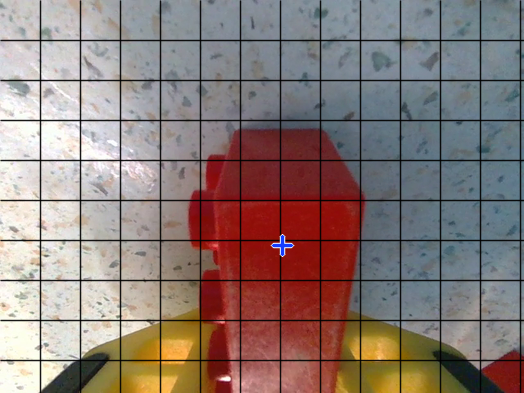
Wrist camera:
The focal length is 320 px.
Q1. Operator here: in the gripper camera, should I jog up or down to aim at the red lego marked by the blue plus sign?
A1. up

